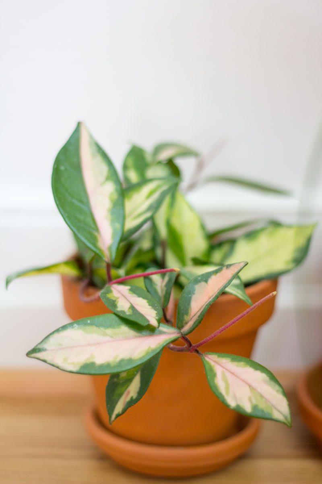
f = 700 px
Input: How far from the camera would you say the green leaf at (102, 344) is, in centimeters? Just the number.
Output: 28.5
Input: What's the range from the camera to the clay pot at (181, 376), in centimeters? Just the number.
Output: 33.9
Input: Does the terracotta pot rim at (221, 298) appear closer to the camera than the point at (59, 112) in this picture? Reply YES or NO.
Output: YES
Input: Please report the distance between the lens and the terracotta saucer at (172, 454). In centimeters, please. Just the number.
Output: 34.8
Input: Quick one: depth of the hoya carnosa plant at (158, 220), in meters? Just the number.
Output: 0.362
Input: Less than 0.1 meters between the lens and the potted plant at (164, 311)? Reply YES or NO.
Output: NO
